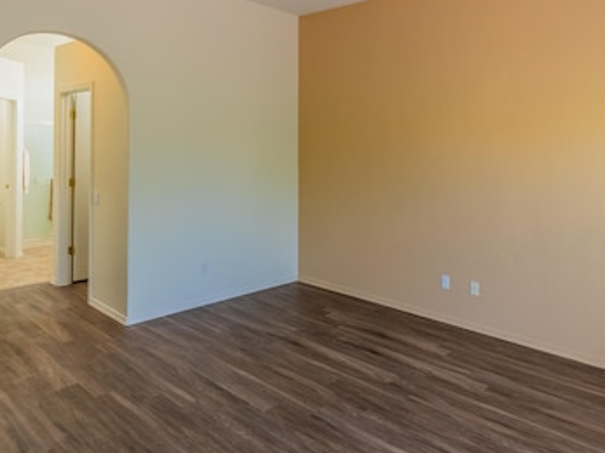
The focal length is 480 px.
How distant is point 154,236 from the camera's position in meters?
4.43

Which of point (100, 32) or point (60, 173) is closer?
point (100, 32)

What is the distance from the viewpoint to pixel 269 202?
213 inches

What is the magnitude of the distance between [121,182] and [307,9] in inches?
108

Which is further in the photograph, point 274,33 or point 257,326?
point 274,33

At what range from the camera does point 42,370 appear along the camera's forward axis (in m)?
3.49

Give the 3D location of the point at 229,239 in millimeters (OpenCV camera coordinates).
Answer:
(-759, 127, 5053)

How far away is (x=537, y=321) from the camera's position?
150 inches

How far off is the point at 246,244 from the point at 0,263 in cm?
386

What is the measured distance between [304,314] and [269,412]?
1740 millimetres

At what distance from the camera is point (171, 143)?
446 centimetres

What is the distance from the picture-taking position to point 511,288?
3.94 metres

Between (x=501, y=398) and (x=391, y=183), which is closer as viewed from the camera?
(x=501, y=398)

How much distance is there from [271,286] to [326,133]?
1861 millimetres

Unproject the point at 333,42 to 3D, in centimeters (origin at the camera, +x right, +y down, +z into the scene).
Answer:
(35, -204, 512)

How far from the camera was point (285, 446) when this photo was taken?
8.53ft

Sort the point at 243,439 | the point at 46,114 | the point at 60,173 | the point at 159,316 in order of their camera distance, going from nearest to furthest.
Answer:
the point at 243,439, the point at 159,316, the point at 60,173, the point at 46,114

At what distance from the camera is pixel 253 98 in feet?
16.8

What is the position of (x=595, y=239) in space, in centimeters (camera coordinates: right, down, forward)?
(218, 9, 346)

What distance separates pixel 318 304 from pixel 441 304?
1.26 m

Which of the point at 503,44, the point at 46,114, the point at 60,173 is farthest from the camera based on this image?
the point at 46,114

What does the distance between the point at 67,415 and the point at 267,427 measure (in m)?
1.18

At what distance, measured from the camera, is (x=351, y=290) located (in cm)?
522
